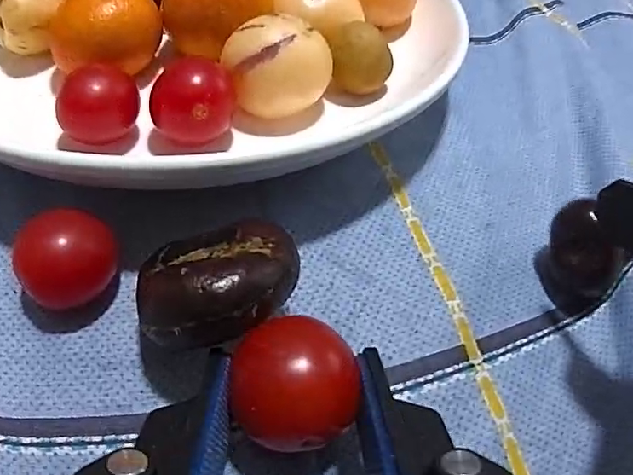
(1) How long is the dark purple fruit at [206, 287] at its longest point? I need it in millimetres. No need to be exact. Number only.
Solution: 40
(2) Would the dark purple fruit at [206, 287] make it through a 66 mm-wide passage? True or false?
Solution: true
